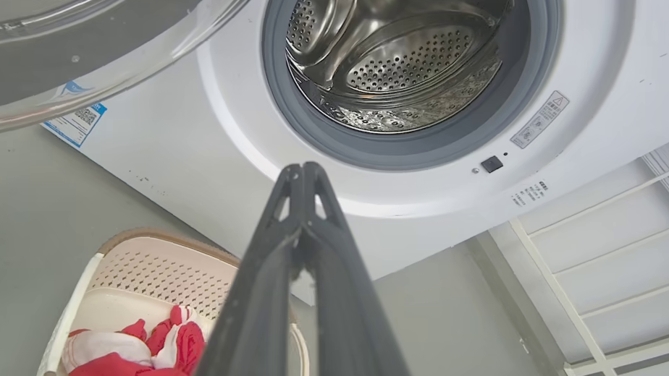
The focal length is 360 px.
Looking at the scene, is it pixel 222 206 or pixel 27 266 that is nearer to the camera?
pixel 27 266

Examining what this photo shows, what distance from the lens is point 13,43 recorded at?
0.708ft

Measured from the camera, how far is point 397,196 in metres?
0.568

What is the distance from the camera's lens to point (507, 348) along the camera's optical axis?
1.490 m

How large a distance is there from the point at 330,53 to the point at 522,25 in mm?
497

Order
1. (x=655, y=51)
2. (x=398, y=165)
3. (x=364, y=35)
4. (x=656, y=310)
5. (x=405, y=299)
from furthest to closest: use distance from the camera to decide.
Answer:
(x=656, y=310), (x=405, y=299), (x=364, y=35), (x=398, y=165), (x=655, y=51)

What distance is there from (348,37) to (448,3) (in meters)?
0.221

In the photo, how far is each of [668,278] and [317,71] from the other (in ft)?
6.317

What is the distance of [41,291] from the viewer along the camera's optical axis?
1.449 ft

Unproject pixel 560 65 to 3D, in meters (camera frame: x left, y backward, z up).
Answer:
(-0.266, -0.418, 0.145)

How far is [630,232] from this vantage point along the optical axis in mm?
1777

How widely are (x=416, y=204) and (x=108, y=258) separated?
17.05 inches

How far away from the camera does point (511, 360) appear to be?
1.472m

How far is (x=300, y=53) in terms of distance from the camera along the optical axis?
0.801 meters

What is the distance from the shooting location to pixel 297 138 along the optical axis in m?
0.510

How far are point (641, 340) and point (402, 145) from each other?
6.501ft

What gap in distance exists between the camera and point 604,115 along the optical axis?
0.437 metres

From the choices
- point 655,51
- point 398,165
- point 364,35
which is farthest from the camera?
point 364,35

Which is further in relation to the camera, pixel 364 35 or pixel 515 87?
pixel 364 35

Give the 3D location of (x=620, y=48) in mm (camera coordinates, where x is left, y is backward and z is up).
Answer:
(-316, -387, 154)

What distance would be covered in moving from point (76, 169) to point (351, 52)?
0.605 metres

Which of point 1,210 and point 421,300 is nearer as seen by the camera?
point 1,210

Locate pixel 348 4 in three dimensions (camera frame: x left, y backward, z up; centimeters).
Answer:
(-3.0, -72.7, 39.3)
